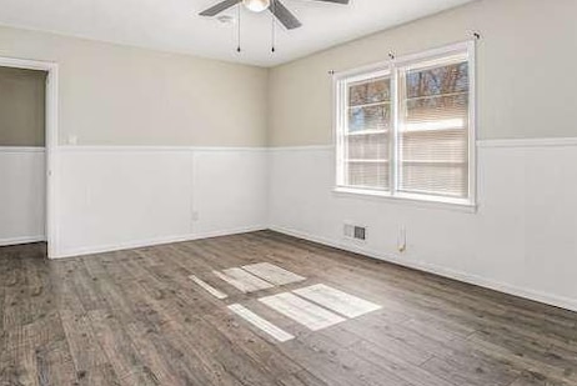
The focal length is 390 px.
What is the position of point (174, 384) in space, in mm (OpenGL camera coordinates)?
(-584, -985, -2127)

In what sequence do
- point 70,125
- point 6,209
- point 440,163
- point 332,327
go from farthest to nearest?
point 6,209, point 70,125, point 440,163, point 332,327

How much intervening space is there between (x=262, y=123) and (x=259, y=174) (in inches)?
32.7

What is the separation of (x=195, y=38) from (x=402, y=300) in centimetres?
374

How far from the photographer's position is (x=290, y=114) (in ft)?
18.9

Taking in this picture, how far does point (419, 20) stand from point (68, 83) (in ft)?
13.3

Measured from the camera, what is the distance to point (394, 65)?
4104 mm

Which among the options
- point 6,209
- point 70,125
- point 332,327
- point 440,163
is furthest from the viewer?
point 6,209

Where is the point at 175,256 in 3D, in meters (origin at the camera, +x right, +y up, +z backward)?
(-1.31, -0.73, -4.70)

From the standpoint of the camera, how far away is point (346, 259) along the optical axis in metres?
4.45

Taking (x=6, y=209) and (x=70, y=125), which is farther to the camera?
(x=6, y=209)

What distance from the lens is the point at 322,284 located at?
3613 mm

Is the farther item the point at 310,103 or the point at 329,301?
the point at 310,103

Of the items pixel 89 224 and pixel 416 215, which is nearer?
pixel 416 215

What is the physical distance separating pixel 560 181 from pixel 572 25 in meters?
1.19

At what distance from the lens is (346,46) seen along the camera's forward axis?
4.71 meters

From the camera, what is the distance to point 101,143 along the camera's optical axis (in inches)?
194

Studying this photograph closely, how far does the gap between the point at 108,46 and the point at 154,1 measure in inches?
65.1

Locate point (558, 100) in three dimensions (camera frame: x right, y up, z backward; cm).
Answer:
(211, 72, -282)

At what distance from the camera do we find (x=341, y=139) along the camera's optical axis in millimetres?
4968

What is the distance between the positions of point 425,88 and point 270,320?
273 cm

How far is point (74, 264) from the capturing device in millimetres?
4466

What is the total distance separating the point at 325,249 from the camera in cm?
495
